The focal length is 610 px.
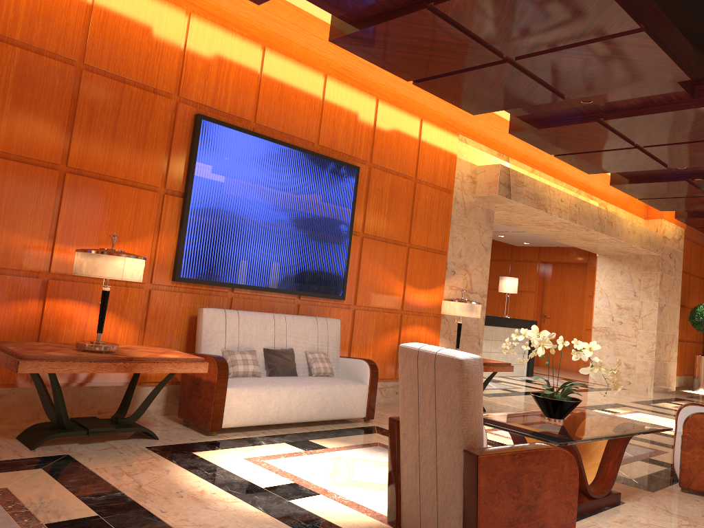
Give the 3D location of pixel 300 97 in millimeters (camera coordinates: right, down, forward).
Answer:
(-520, -1426, 6103)

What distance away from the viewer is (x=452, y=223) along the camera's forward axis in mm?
7983

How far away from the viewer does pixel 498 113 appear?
874cm

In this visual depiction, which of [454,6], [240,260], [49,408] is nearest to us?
[49,408]

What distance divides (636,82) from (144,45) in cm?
418

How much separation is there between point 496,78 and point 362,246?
7.50 feet

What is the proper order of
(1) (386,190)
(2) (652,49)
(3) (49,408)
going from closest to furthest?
(3) (49,408)
(2) (652,49)
(1) (386,190)

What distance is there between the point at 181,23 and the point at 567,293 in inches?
501

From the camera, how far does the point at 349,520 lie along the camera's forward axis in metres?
3.17

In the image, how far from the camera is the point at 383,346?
22.9 ft

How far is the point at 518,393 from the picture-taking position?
9425 millimetres

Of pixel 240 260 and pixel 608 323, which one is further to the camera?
pixel 608 323

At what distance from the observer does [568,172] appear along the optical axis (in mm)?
10234

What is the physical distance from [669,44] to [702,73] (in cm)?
279

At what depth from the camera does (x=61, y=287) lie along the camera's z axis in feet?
14.8

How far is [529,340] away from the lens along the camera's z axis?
1246cm

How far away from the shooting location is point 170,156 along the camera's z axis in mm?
5124

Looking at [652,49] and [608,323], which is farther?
[608,323]

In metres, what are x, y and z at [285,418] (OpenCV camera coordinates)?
(-0.55, 1.49, 5.06)

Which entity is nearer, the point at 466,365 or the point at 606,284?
the point at 466,365

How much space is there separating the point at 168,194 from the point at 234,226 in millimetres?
670

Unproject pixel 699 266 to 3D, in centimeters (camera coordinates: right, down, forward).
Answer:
(862, 66, 1511)

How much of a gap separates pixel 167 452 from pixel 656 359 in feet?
36.1
